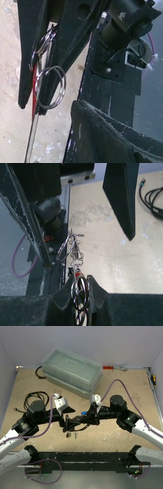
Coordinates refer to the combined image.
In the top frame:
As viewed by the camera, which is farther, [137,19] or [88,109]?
[137,19]

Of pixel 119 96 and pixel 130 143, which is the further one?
pixel 119 96

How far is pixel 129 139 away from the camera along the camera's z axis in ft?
0.317

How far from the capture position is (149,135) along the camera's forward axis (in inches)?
19.69

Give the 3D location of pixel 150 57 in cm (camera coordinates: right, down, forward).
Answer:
(15.1, -5.6, 58.7)

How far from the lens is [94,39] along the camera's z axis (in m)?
0.564

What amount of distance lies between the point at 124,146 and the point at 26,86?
9.1cm

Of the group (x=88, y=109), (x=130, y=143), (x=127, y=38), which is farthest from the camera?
(x=127, y=38)

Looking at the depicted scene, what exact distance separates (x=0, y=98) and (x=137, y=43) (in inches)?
13.34

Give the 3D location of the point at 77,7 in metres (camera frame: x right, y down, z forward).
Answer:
(-0.003, -0.042, 0.138)

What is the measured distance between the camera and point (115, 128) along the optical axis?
0.108 m

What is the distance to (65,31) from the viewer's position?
146 millimetres

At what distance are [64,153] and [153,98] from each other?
229mm

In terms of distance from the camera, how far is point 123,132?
0.103 meters

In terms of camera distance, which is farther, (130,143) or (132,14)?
(132,14)

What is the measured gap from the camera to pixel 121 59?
555 millimetres

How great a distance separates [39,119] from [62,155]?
7.3cm

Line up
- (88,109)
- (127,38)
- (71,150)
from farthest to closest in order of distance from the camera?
(127,38)
(71,150)
(88,109)

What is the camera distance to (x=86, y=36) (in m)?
0.159

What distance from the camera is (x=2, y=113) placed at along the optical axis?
1.358 feet

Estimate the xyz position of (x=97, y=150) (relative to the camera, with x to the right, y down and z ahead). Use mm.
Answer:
(7, 32, 117)

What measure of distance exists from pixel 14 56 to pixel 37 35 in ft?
1.131

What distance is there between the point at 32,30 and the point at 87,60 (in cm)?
38.9
